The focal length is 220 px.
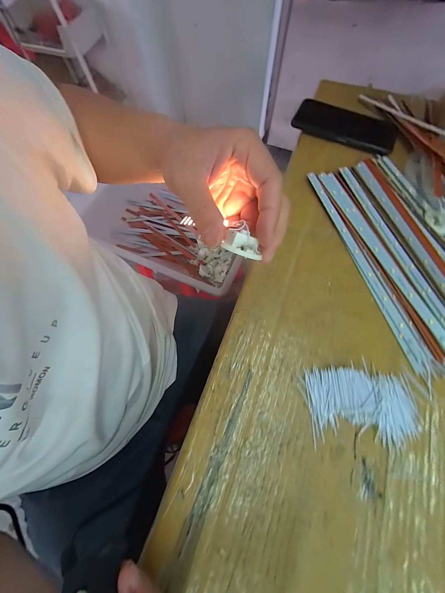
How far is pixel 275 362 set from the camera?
238 mm

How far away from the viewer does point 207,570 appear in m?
0.178

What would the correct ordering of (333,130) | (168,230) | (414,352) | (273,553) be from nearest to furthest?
(273,553), (414,352), (333,130), (168,230)

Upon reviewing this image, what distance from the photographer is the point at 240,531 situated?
7.36 inches

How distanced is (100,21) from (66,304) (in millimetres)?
1385

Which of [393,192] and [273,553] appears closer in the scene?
[273,553]

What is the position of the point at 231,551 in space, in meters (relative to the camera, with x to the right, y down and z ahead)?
(0.008, 0.208, 0.182)

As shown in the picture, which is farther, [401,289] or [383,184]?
[383,184]

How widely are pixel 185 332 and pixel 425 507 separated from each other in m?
0.350

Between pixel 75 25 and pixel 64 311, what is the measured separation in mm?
1488

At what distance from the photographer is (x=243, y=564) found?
0.590ft

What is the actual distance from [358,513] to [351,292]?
0.683ft

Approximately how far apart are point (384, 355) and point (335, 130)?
36.0 centimetres

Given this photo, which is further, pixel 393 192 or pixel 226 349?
pixel 393 192

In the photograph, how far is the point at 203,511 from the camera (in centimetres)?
19.3

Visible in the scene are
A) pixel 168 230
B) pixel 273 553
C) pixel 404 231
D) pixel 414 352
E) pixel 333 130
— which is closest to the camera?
pixel 273 553

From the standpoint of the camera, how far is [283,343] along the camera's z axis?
246mm

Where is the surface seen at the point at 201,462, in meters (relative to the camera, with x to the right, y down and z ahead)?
(-0.019, 0.153, 0.205)

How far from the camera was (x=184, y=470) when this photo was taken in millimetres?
203

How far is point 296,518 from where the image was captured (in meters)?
0.189

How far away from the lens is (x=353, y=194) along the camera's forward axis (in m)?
0.309

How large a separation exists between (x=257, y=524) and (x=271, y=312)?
0.622 feet

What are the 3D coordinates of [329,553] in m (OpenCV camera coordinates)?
(0.087, 0.211, 0.183)
